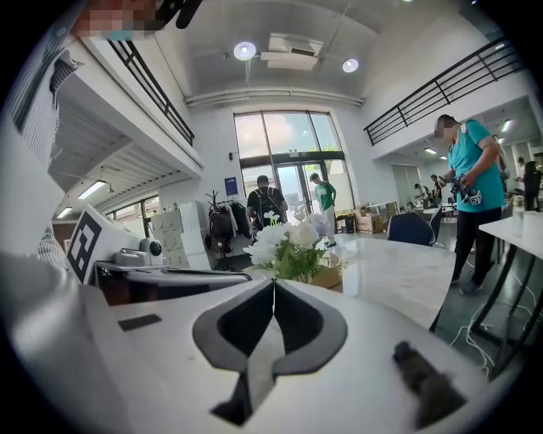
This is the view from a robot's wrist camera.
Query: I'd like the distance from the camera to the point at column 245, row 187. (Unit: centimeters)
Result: It's roughly 343.0 cm from the lens.
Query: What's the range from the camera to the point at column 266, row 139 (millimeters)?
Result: About 3515 mm.
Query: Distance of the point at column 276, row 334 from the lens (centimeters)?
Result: About 25.3 cm from the camera.
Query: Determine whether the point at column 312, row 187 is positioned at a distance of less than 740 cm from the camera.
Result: Yes
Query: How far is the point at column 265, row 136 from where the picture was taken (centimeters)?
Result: 351.4 cm or so.
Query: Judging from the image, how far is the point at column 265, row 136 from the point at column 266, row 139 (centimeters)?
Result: It comes to 10.7 cm.
